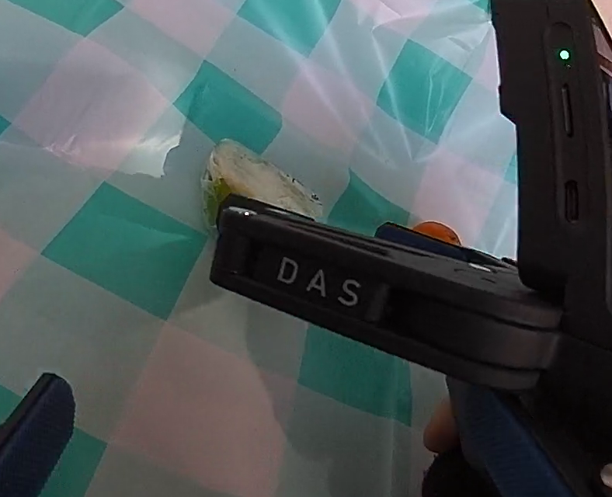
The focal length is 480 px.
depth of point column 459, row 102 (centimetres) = 32.0
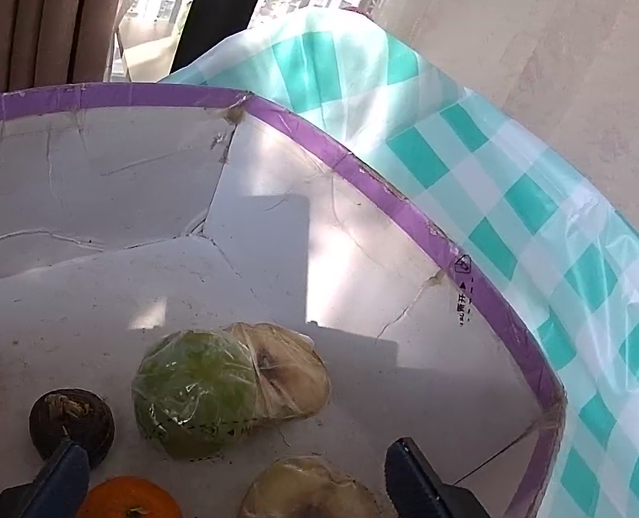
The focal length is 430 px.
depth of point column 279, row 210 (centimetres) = 26.0
